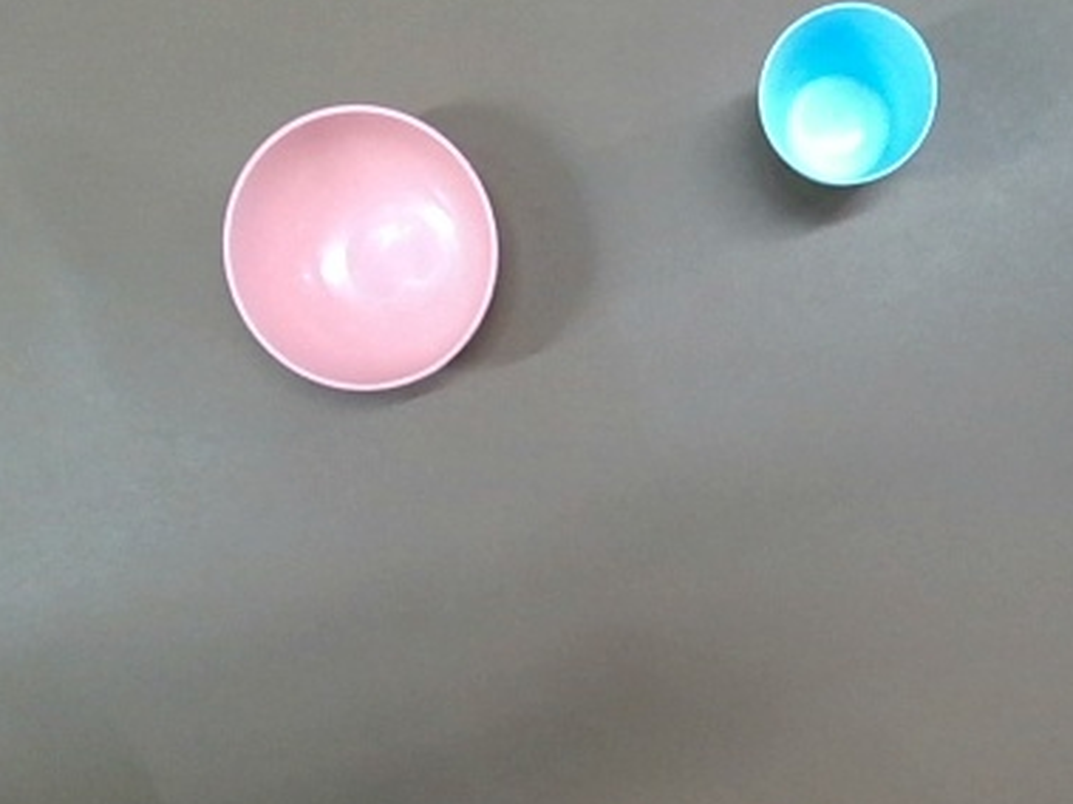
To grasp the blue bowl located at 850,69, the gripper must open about 8.1 centimetres.
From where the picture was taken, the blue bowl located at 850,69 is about 53.1 centimetres away.
